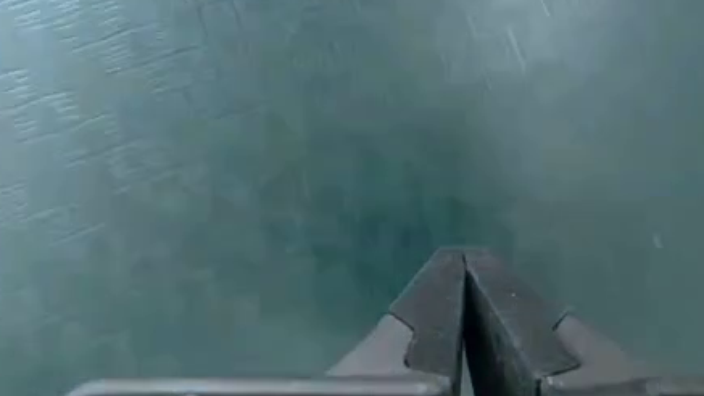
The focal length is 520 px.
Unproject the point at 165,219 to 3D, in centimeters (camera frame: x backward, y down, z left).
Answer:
(-13.2, 0.5, 4.4)

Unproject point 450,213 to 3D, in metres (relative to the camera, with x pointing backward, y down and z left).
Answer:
(-0.126, 0.004, -0.024)

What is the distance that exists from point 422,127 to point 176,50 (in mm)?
61

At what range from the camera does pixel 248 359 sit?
0.13 meters

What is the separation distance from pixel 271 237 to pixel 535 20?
0.08 meters

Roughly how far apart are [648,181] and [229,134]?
0.10 m

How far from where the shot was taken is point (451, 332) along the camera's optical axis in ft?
0.23

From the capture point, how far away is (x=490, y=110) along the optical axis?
123 mm

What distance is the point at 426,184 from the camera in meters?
0.13

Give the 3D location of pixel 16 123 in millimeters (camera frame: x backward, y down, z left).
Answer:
(-134, -18, 79)

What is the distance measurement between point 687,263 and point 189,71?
13.1 cm

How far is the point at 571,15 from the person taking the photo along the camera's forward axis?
119 millimetres

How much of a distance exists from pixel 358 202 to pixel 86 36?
7.6 cm

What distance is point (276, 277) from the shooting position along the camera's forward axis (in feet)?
0.43

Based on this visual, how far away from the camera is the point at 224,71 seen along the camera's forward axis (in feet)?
0.42

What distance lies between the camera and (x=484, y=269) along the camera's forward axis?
0.09m

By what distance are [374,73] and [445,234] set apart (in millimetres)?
43

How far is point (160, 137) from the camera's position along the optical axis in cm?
13.0
